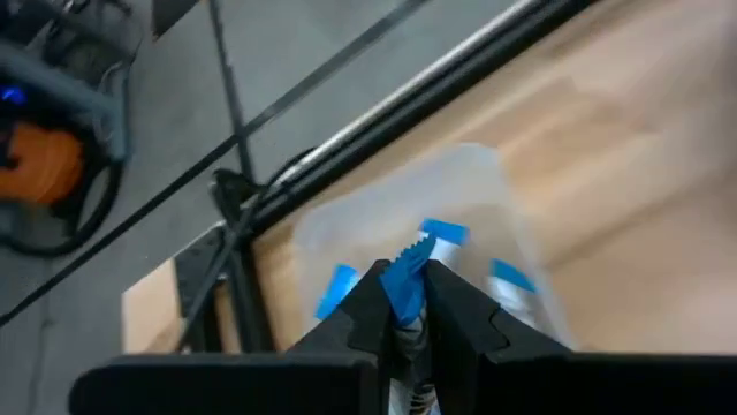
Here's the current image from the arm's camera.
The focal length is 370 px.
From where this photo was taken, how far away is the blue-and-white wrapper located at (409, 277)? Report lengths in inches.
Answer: Close to 3.6 in.
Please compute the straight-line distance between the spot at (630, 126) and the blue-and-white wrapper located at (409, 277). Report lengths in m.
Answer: It's about 0.202 m.
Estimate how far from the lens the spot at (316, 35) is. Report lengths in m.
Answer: Its depth is about 1.682 m.
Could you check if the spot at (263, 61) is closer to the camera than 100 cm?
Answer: No
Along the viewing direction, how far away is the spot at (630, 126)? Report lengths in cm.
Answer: It's about 21.7 cm away.
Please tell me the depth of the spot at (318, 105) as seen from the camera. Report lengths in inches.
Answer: 60.2 in or so.
